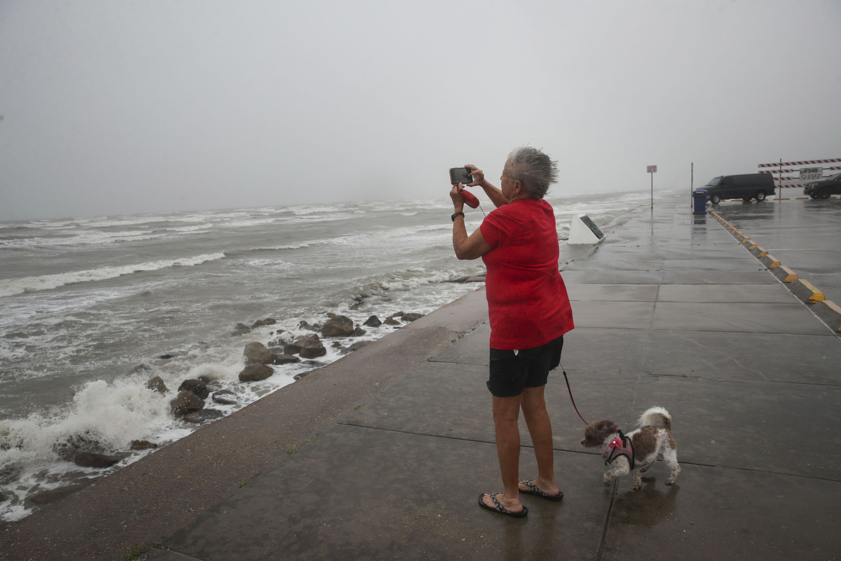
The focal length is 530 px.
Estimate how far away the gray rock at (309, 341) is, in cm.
787.1
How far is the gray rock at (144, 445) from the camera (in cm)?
495.7
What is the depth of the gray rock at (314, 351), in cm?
756.6
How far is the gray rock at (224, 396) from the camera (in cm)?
606.2
